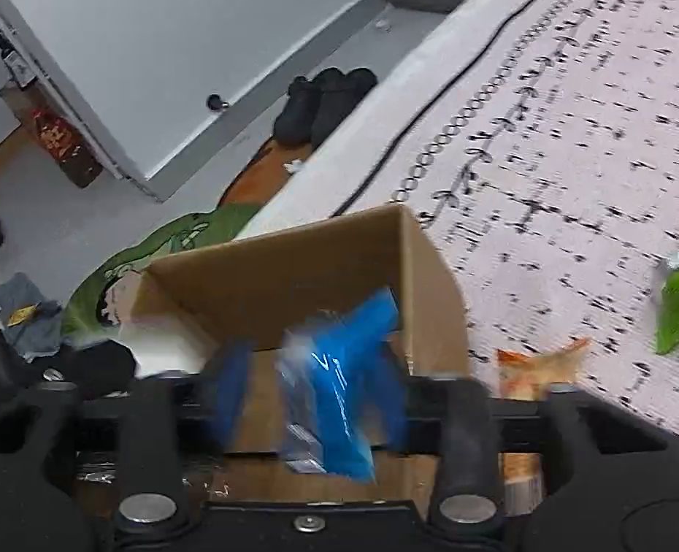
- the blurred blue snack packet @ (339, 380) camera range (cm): 12.7
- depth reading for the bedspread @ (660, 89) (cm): 31.3
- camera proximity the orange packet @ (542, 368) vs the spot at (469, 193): orange packet @ (542, 368)
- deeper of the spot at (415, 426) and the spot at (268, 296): spot at (268, 296)
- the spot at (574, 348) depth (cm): 23.9
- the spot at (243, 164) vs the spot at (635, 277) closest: spot at (635, 277)
